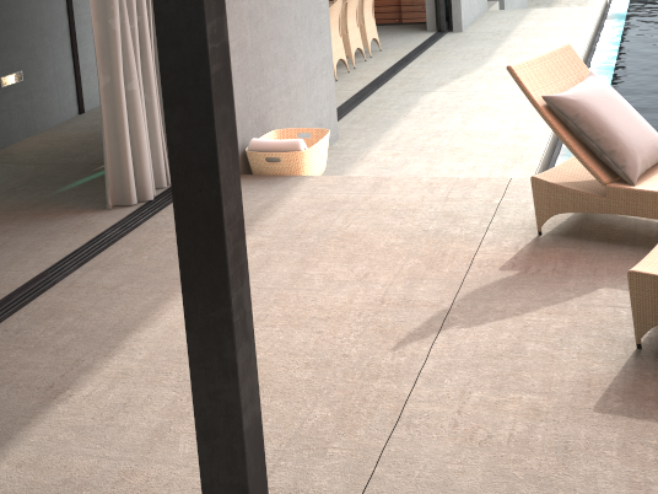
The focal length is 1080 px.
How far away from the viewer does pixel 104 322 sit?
15.3 ft

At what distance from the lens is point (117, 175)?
245 inches

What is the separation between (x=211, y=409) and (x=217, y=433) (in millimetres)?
58

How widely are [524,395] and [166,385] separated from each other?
1.27m

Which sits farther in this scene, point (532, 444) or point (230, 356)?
point (532, 444)

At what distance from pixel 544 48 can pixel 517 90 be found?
2484 mm

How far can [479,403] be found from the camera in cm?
379

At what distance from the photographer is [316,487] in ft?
11.0

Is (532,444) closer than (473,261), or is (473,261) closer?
(532,444)

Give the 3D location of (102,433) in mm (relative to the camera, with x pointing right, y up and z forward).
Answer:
(-762, -618, 3736)

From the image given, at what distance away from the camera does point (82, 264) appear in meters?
5.38

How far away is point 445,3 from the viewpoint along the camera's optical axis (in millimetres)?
14399

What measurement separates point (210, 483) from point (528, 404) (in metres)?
1.43

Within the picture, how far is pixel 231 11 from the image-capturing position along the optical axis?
6.60 m

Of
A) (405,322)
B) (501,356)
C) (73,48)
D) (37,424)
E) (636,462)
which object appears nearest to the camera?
(636,462)

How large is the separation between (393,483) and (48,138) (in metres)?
5.62

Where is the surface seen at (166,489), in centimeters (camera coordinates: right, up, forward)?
(-49, -72, 338)

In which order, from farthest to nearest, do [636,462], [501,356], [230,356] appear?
[501,356] → [636,462] → [230,356]

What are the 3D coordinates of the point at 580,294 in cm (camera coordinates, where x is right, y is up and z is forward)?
(103, -18, 465)

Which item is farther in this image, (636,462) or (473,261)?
(473,261)

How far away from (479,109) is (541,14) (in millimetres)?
6532

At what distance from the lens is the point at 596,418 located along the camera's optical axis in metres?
3.66

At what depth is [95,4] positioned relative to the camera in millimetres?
5915
